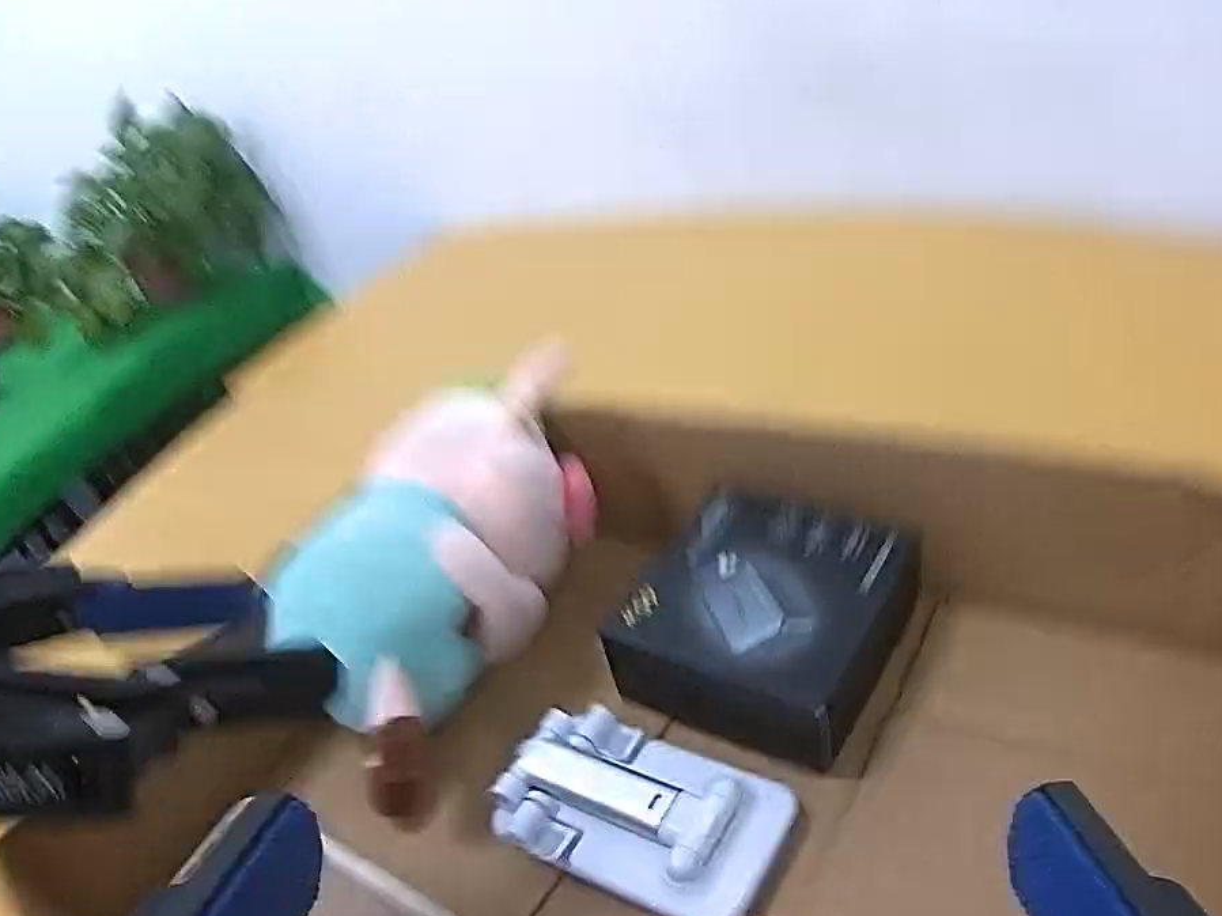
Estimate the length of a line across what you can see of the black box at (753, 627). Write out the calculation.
Actual size ≈ 10.3 cm
Edge pixels: (714, 733), (799, 505)
Size in pixels = √((799 − 714)² + (733 − 505)²) = 243 px
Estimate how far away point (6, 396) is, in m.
1.167
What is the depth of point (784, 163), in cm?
77.9
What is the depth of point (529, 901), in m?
0.288
